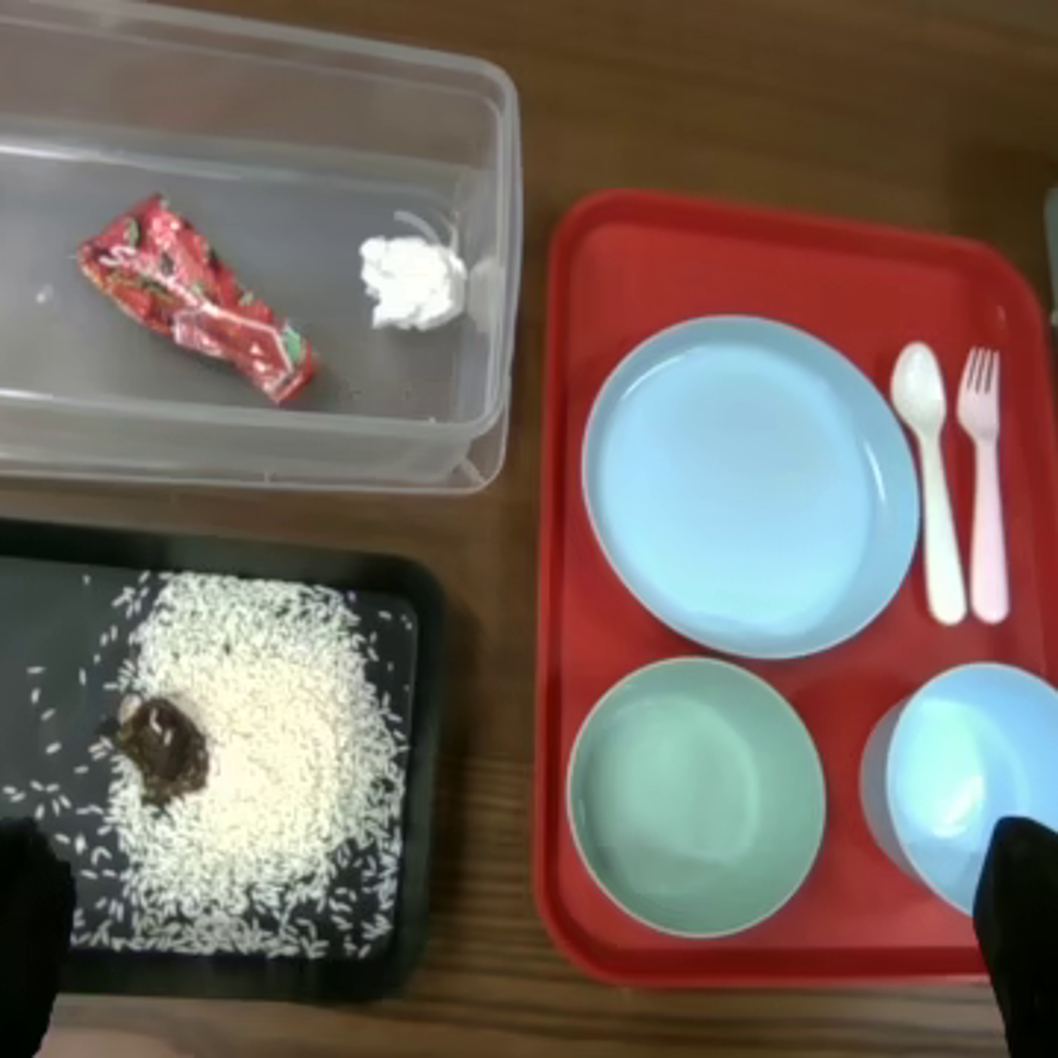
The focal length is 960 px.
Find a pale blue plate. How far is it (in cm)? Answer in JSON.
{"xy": [747, 468], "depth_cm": 51.2}
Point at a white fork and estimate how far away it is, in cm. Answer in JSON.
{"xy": [977, 401], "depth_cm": 54.4}
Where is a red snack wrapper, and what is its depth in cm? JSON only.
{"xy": [154, 268], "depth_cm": 47.1}
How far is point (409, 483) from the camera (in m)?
0.47
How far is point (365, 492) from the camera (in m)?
0.47
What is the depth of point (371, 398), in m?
0.48
